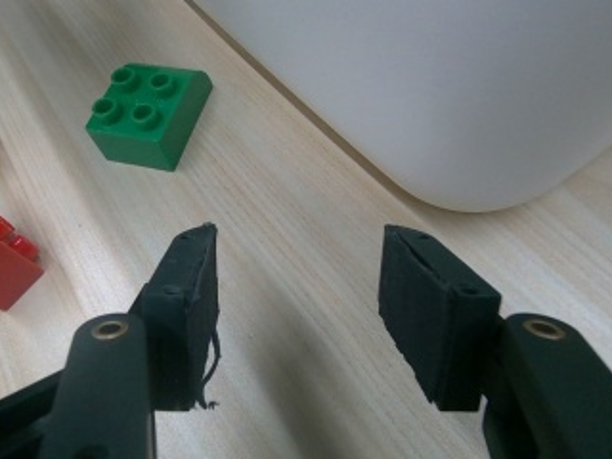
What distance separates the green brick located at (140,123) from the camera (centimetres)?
The green brick located at (140,123) sits about 15cm away.

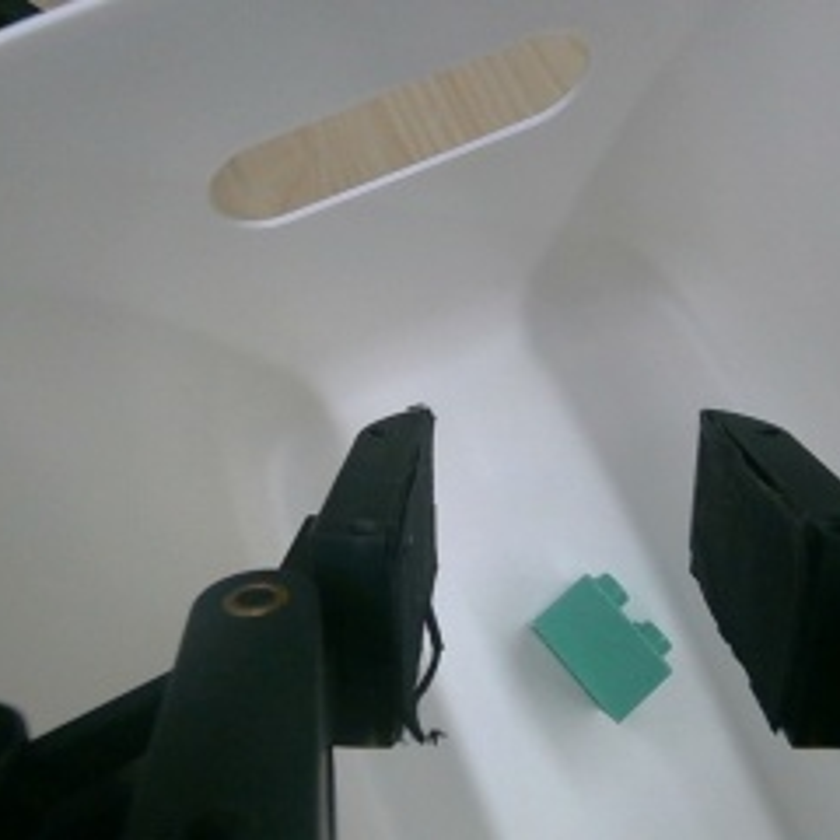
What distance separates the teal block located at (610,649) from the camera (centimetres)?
The teal block located at (610,649) sits about 18cm away.

